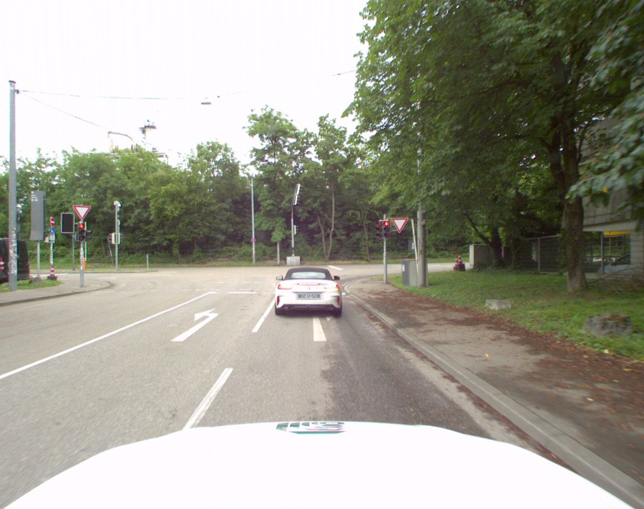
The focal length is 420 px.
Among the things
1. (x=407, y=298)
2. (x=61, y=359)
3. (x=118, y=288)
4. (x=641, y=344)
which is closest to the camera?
(x=641, y=344)

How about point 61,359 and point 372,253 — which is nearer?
point 61,359

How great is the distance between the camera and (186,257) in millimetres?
46563

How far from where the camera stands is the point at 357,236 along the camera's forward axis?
4701 cm

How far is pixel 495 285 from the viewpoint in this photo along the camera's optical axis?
15.6 metres

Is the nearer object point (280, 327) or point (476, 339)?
point (476, 339)

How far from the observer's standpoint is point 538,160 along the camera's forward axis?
15727mm

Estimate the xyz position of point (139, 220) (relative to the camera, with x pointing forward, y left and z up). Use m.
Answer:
(48.13, 21.45, 3.85)

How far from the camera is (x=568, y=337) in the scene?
700cm

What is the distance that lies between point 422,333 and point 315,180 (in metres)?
41.5

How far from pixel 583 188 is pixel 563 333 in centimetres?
289

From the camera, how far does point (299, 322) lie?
33.6 feet

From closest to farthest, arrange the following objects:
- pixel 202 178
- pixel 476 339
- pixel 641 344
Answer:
pixel 641 344, pixel 476 339, pixel 202 178

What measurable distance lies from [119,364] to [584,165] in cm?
690

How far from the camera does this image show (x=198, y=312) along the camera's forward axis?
38.4 feet

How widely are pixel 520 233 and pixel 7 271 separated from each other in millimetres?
26131

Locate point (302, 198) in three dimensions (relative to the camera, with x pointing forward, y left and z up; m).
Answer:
(47.55, 2.38, 6.30)

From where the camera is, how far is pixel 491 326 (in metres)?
8.45

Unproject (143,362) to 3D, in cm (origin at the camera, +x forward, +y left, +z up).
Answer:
(610, 267, -159)

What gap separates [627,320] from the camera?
7382mm

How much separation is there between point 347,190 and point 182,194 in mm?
18147

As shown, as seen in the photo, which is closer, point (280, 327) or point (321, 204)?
point (280, 327)

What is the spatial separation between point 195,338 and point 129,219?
44354 mm
